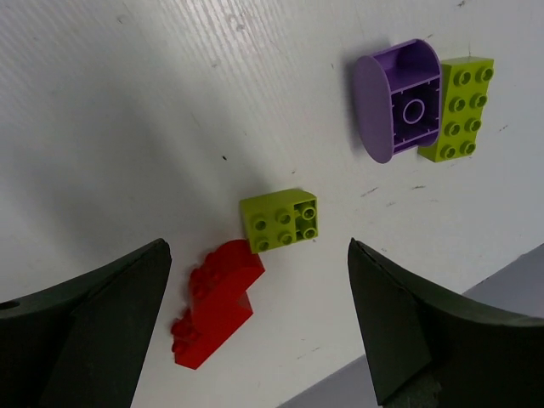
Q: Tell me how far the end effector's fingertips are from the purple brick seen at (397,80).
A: 11.4 centimeters
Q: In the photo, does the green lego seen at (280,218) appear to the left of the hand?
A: no
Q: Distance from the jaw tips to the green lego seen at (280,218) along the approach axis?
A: 4.7 centimeters
